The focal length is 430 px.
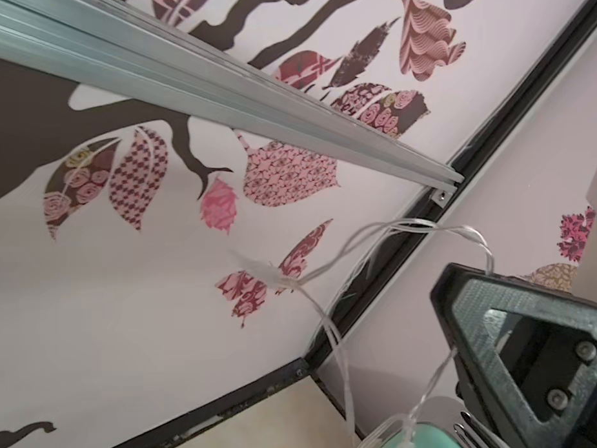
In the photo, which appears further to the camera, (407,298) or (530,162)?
(407,298)

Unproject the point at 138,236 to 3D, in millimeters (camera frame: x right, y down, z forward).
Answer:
(-122, 12, 373)

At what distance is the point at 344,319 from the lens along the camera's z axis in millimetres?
854

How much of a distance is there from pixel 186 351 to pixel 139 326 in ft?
0.38

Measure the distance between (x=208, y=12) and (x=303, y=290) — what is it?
47.8 cm

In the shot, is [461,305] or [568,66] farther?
[568,66]

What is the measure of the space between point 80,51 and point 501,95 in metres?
0.63

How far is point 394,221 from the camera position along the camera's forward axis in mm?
761

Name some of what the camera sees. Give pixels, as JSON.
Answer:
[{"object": "string lights", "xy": [261, 268]}]

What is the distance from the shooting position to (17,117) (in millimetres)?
253

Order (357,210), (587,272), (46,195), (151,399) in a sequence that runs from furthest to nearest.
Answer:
1. (357,210)
2. (151,399)
3. (46,195)
4. (587,272)

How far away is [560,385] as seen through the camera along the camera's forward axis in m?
0.15

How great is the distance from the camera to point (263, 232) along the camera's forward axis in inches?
19.82

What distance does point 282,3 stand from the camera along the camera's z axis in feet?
1.00

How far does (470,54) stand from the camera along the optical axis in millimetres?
513

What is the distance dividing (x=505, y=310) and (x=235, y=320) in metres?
0.49

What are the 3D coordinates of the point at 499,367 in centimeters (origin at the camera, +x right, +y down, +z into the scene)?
(7.2, 4.8, 14.1)

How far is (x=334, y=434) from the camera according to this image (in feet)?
2.37
